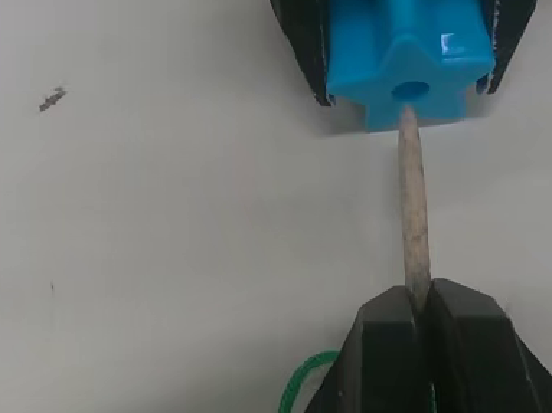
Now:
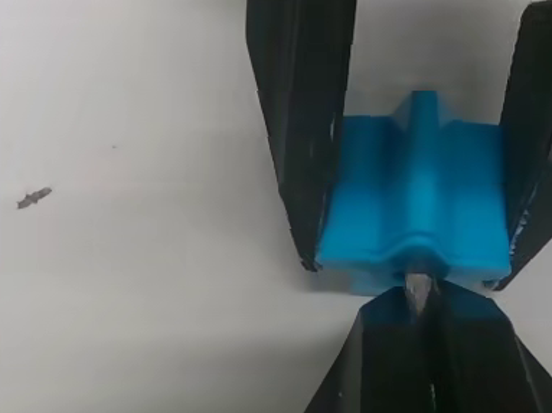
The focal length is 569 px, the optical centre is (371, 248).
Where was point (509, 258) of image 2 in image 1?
[493, 54]
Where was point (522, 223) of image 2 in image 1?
[496, 14]
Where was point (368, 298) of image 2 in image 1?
[376, 131]
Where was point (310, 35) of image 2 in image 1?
out of view
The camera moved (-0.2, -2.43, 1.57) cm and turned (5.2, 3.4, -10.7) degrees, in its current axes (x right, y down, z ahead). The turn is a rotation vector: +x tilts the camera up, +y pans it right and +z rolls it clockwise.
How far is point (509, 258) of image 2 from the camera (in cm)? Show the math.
Same point in image 1: (493, 54)
Lens distortion: small
With the camera's turn undone = (493, 54) rotated by (-5.2, -3.4, 10.7) degrees = (484, 133)
Disparity in y = 133 − 258 = -125 px
Pixels from centre = 133 − 248 = -115 px
Depth = (focal length × move down − pixels from centre × move ahead) / disparity = (569 × (-2.43) − (-115) × 1.57) / (-125) = (-1382.67 − (-180.55)) / (-125) = -1202.12 / (-125) = 9.6 cm
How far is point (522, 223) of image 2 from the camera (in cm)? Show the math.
Same point in image 1: (496, 14)
Lens distortion: small
With the camera's turn undone = (496, 14) rotated by (-5.2, -3.4, 10.7) degrees = (493, 97)
Disparity in y = 97 − 223 = -126 px
Pixels from centre = 97 − 248 = -151 px
Depth = (focal length × move down − pixels from centre × move ahead) / disparity = (569 × (-2.43) − (-151) × 1.57) / (-126) = (-1382.67 − (-237.07)) / (-126) = -1145.6 / (-126) = 9.1 cm
